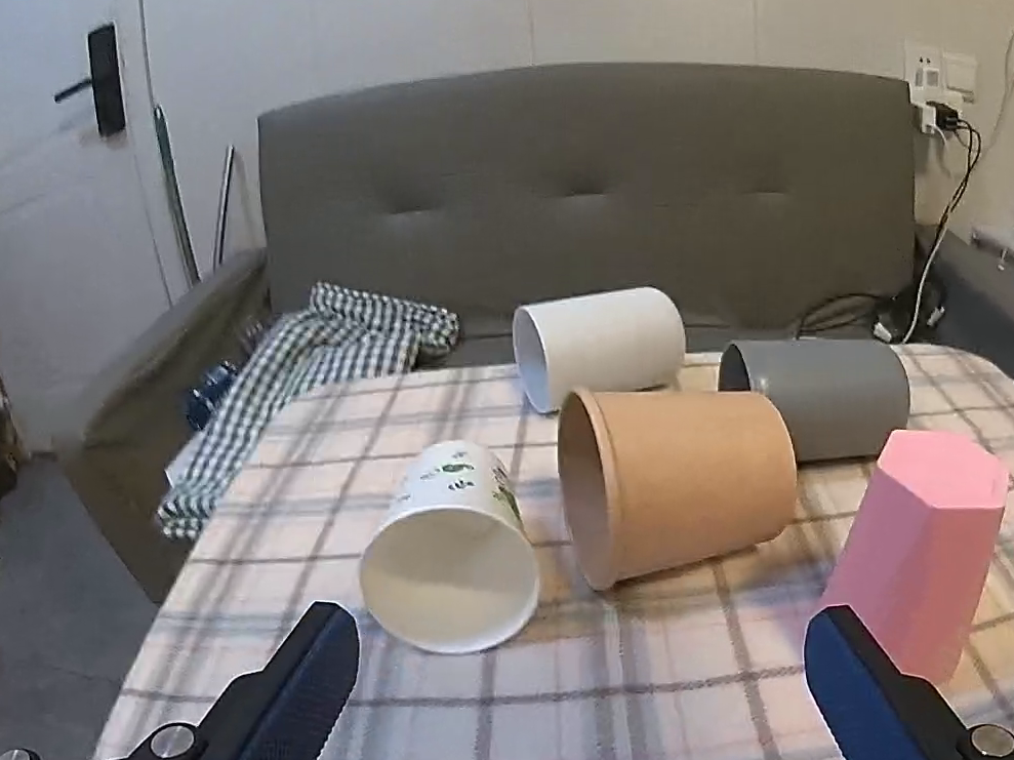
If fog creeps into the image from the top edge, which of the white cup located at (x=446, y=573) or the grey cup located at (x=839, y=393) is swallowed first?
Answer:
the grey cup
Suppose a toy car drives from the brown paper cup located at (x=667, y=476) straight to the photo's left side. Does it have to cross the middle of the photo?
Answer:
yes
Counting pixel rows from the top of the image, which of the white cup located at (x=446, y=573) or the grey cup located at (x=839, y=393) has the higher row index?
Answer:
the white cup
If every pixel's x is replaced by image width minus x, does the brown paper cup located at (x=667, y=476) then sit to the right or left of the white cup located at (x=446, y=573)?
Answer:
left
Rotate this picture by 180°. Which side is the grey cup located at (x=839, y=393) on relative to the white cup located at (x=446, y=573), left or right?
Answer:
left
